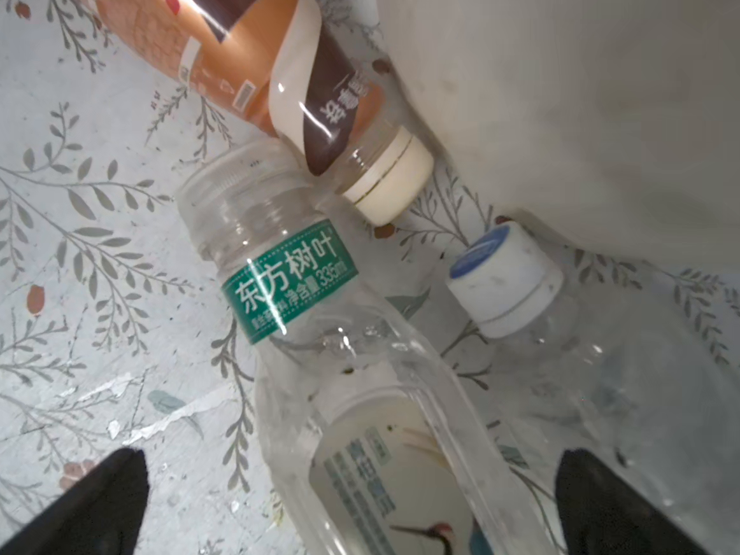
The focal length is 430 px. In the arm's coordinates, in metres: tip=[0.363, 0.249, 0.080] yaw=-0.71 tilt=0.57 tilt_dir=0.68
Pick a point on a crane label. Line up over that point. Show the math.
Crane label: at (360, 438)
Where the gripper would land: (344, 454)
Error right in the image ≈ 0.004 m
Error up in the image ≈ 0.003 m
Image right, in the arm's axes = (cos(yaw), sin(yaw)) = (cos(-0.71), sin(-0.71)) = (0.758, -0.652)
Image up, in the arm's axes = (-sin(yaw), cos(yaw)) = (0.652, 0.758)
Move = error right * image right + error up * image up = 0.004 * (0.758, -0.652) + 0.003 * (0.652, 0.758) = (0.005, 0.000) m
Goal = tip + move = (0.363, 0.249) + (0.005, 0.000) = (0.368, 0.249) m
Distance to move = sqrt(0.005^2 + 0.000^2) = 0.005 m
Lined up already (within 0.02 m)? 0.005 < 0.02, so yes
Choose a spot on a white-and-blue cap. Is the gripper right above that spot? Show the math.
White-and-blue cap: at (507, 282)
Where the gripper would land: (344, 454)
Error right in the image ≈ 0.049 m
Error up in the image ≈ 0.038 m
Image right, in the arm's axes = (cos(yaw), sin(yaw)) = (cos(-0.71), sin(-0.71)) = (0.758, -0.652)
Image up, in the arm's axes = (-sin(yaw), cos(yaw)) = (0.652, 0.758)
Move = error right * image right + error up * image up = 0.049 * (0.758, -0.652) + 0.038 * (0.652, 0.758) = (0.062, -0.003) m
Goal = tip + move = (0.363, 0.249) + (0.062, -0.003) = (0.425, 0.246) m
Distance to move = sqrt(0.062^2 + (-0.003)^2) = 0.062 m
Lined up (within 0.02 m)? 0.062 >= 0.02, so no
